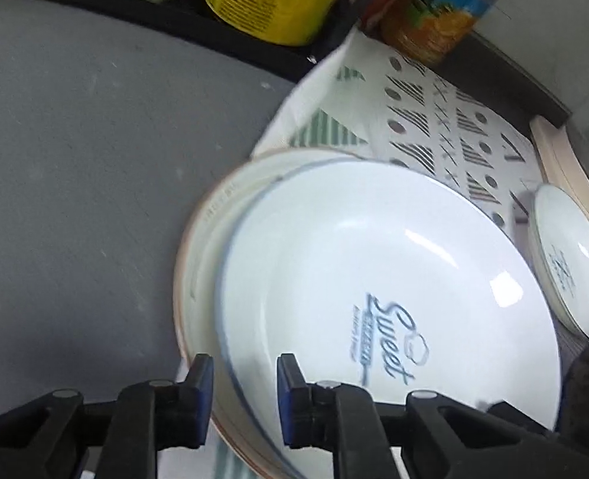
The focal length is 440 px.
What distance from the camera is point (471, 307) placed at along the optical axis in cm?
24.2

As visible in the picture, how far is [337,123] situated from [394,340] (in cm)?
17.4

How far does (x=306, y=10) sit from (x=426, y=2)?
6.79 inches

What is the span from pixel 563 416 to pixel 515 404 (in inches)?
4.59

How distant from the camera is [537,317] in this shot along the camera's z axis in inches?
9.19

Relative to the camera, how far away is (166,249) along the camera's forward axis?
22.4 cm

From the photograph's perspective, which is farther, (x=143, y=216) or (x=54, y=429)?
(x=143, y=216)

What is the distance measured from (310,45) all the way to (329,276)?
0.636ft

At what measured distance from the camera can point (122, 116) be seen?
24.7 centimetres

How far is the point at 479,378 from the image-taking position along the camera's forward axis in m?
0.222

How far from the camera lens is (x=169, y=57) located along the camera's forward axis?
0.939 ft

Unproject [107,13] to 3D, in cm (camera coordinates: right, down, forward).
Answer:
(-13.5, -17.2, 27.8)

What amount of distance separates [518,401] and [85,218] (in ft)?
0.841

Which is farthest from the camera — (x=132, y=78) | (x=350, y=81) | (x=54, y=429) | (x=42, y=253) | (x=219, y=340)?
(x=350, y=81)

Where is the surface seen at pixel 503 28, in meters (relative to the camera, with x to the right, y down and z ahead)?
(0.267, -0.264, 0.461)

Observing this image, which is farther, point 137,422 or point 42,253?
point 42,253

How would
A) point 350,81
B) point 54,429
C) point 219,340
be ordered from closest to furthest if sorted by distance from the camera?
point 54,429 → point 219,340 → point 350,81

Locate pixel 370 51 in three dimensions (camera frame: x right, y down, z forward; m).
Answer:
(0.076, -0.180, 0.393)

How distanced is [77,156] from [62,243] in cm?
5.5

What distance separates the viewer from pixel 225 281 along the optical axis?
177mm

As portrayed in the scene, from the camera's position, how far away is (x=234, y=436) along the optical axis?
154 millimetres

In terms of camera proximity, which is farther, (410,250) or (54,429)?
(410,250)

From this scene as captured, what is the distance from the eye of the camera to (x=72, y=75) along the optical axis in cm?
24.4
